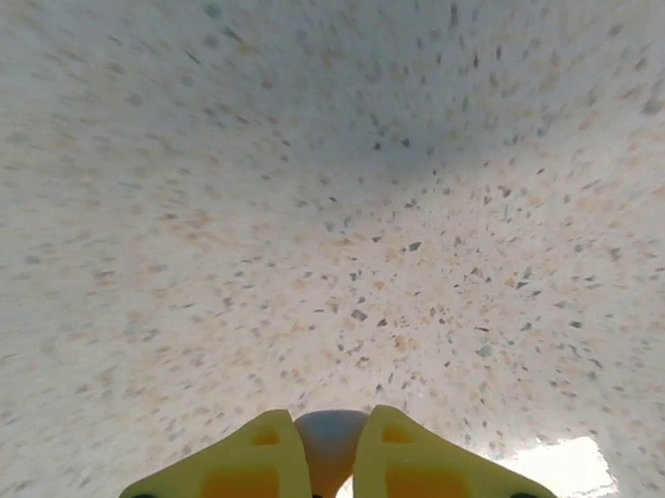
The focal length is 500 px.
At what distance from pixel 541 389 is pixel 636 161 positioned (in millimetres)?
72

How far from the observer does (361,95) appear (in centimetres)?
15.0

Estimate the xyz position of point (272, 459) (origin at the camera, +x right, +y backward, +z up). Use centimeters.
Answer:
(-0.9, -7.2, -3.1)

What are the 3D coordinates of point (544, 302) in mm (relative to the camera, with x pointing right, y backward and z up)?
(63, -149, -16)

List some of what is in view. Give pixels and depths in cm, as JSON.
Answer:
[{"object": "pale pink earbud", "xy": [326, 440], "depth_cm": 8.6}]

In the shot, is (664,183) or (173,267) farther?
(173,267)

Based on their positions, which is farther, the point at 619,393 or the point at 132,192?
the point at 132,192

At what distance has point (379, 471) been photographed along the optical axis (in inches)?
2.70

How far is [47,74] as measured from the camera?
0.168 metres

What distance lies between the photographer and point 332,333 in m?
0.163

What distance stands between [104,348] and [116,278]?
2.7 centimetres

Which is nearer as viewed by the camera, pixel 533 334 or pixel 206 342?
pixel 533 334

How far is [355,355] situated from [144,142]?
0.099m

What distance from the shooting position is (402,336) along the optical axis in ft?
0.519

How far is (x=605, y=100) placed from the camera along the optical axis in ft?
0.452

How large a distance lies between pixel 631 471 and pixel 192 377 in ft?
0.474

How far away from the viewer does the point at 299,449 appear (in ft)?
0.247

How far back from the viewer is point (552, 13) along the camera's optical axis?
13.7 cm
